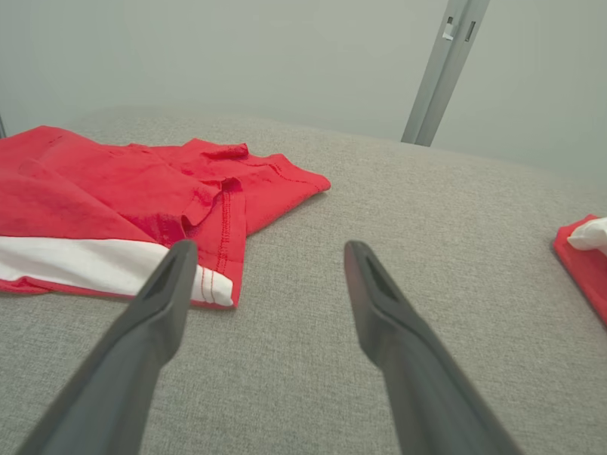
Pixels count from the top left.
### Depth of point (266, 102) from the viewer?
79.9 cm

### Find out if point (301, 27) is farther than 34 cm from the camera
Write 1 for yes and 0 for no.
1

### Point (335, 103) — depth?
80.1 cm

